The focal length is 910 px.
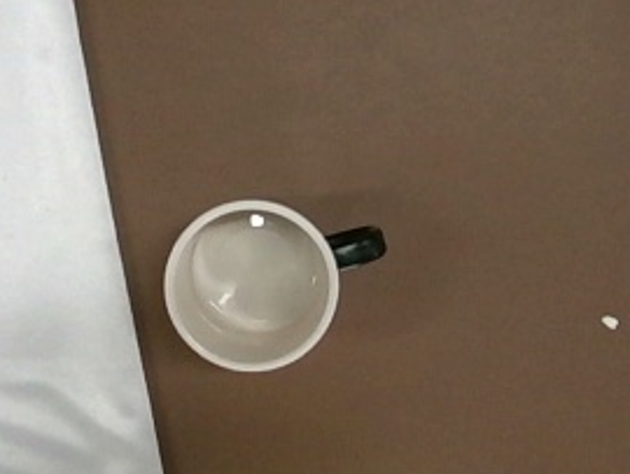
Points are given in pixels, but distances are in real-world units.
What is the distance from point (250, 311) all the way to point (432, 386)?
0.420ft

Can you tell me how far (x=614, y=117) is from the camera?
1.879ft

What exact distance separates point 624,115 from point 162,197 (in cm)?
29.6

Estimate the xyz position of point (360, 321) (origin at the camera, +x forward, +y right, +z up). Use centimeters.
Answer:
(58.3, 2.9, -5.5)

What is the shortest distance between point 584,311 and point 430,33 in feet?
0.67

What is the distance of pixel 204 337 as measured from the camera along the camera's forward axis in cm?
52.4

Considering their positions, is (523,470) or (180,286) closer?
(180,286)

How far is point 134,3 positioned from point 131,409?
0.26 meters

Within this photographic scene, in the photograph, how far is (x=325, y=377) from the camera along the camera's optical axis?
58.6 centimetres

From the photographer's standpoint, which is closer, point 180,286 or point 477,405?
point 180,286

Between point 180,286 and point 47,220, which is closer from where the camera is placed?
point 180,286

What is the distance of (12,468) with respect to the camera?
58.6cm

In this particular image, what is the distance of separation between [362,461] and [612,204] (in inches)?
9.09

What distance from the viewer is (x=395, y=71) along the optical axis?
0.57 meters

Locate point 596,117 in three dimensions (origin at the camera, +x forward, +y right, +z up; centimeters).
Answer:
(57.3, 17.7, 7.4)

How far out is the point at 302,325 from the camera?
540 mm

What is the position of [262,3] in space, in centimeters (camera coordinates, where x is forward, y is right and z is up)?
(56.3, -3.3, 14.4)

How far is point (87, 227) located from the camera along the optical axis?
57.2 cm

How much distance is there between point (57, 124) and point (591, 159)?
0.34 m

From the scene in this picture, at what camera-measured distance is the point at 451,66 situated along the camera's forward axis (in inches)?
22.38

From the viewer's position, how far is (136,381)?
582 mm
